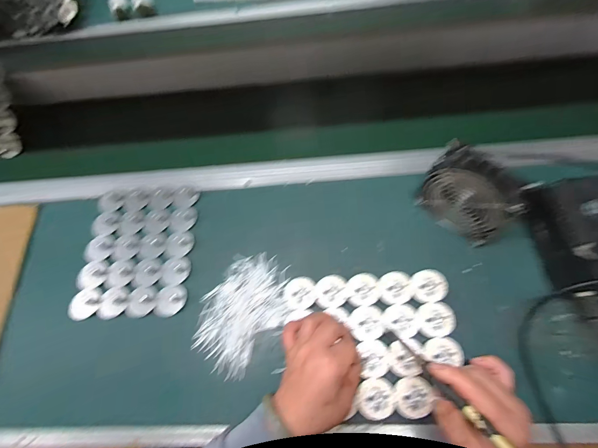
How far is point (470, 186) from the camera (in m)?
0.411
